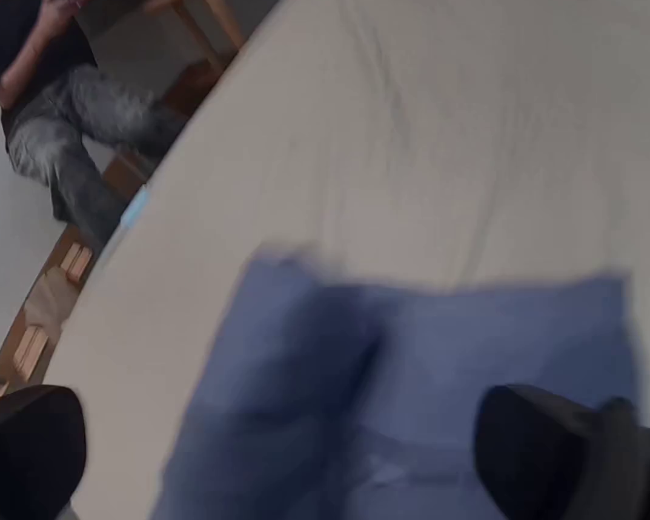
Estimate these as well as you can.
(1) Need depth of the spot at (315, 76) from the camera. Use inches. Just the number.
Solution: 13.9
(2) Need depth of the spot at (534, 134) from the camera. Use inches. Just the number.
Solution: 8.7
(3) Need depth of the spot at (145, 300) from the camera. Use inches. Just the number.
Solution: 11.2
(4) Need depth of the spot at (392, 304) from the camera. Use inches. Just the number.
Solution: 7.6
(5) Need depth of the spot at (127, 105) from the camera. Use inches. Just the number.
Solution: 27.6
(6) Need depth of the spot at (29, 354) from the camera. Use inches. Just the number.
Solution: 41.3
